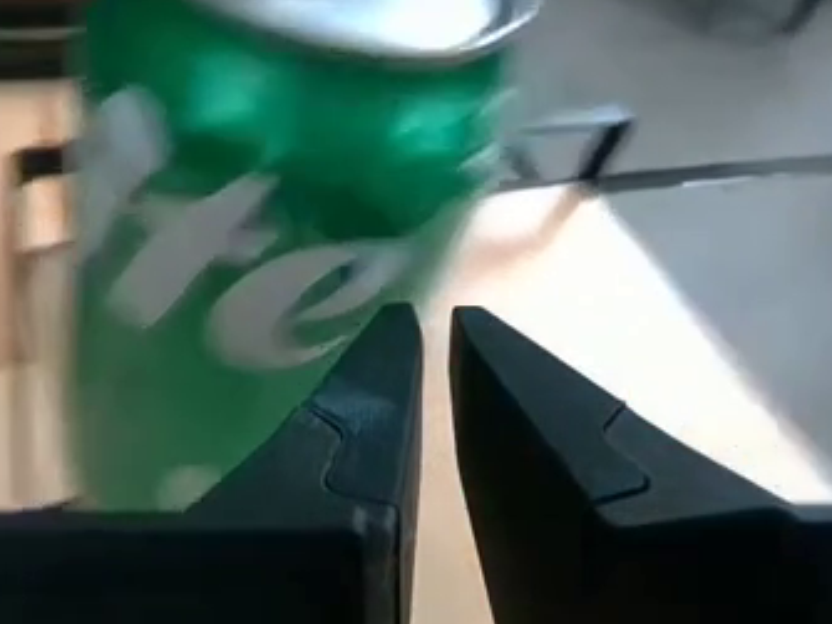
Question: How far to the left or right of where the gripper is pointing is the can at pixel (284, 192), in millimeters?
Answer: left: 25

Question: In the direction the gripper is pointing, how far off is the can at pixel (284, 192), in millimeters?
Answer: 18

